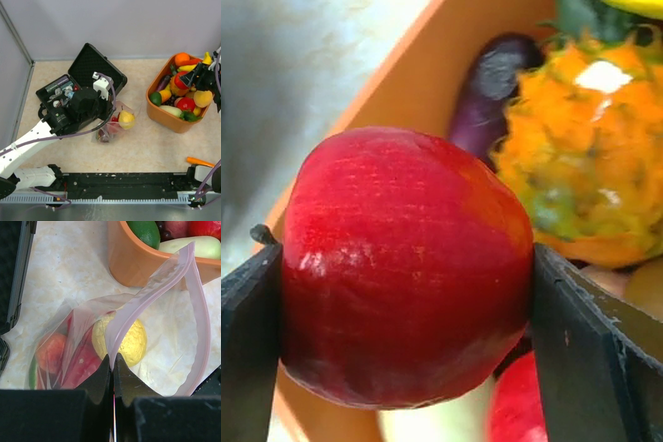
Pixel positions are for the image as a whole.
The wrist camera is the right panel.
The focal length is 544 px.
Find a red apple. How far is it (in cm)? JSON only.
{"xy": [395, 217], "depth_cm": 12.0}
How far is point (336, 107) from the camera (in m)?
0.530
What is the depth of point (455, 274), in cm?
11.9
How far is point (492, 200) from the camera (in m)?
0.131
